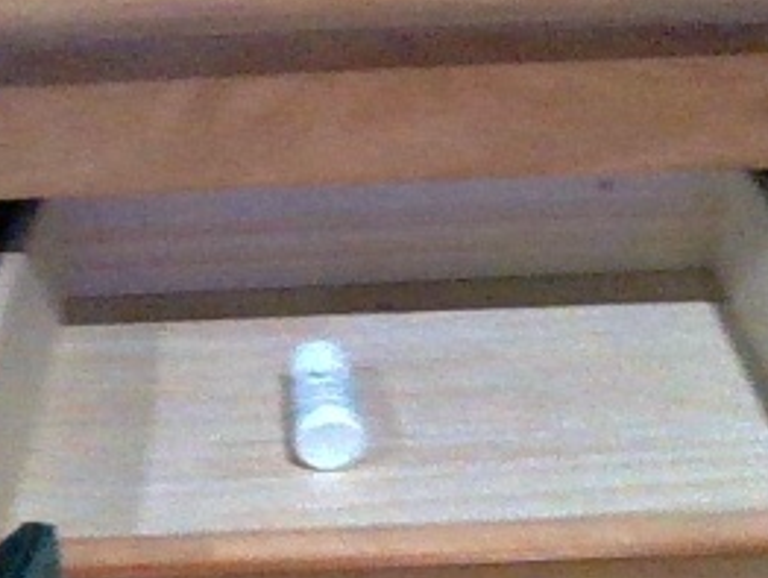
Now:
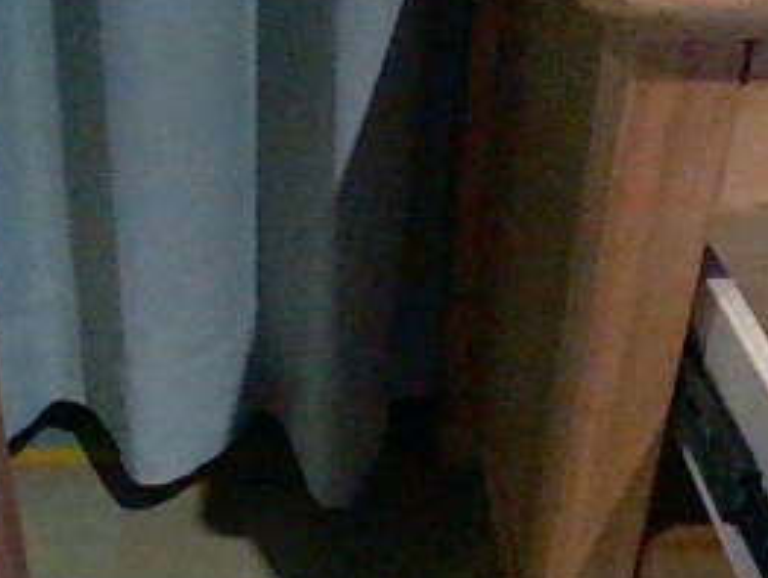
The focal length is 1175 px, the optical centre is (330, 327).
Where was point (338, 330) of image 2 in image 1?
hidden
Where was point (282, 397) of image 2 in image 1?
hidden
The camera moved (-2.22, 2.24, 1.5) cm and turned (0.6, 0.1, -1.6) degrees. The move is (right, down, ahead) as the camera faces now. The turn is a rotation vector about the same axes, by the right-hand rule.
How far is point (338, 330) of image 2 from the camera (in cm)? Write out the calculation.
Match in image 1: hidden, so can't triangulate
Depth ≈ 81.0 cm
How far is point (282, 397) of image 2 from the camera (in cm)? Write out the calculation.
Match in image 1: hidden, so can't triangulate
Depth ≈ 89.5 cm
